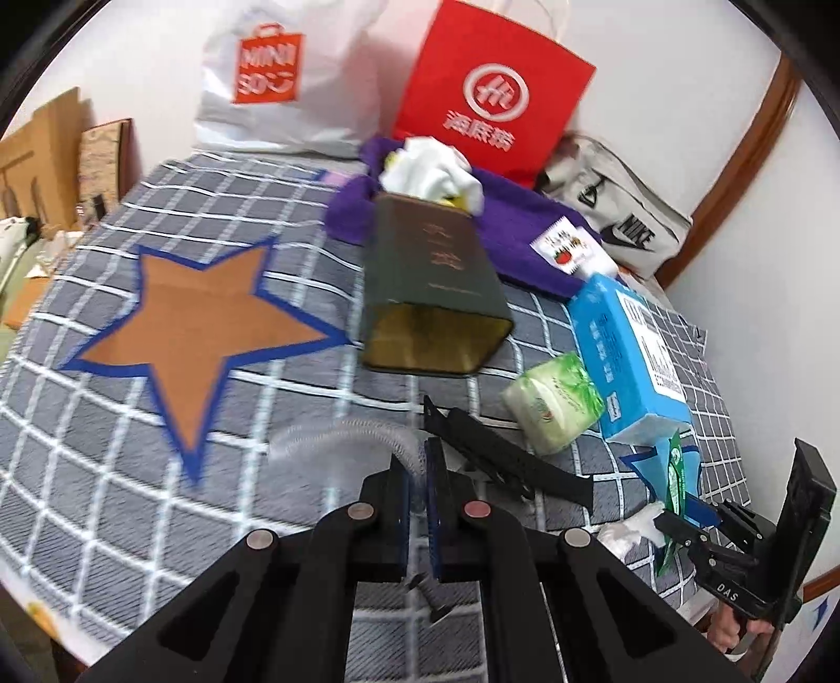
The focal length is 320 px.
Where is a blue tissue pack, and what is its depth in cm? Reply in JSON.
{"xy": [625, 347], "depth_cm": 22.3}
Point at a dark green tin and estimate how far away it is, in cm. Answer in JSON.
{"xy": [431, 295], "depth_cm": 16.1}
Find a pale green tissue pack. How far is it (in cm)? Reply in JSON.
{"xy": [552, 410], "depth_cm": 19.9}
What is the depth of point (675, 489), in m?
0.175
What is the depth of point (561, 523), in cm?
17.8
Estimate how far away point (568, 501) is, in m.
0.189
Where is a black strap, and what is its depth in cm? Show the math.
Location: (499, 457)
Opposite edges: (492, 483), (513, 443)
Span in the image = sqrt((513 - 492)^2 + (483 - 443)^2) = 45 px
Real span ≈ 2.7 cm
Distance from the camera = focal length * real span / span in the image = 320 * 2.7 / 45 = 19.2 cm
